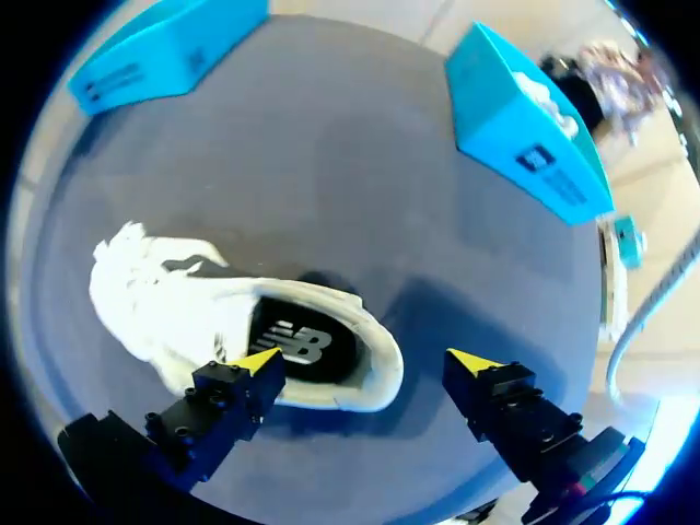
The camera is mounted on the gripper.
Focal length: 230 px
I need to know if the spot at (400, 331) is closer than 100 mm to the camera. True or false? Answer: false
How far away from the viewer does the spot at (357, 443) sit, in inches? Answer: roughly 7.9 in
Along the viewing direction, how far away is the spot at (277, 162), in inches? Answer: roughly 8.3 in
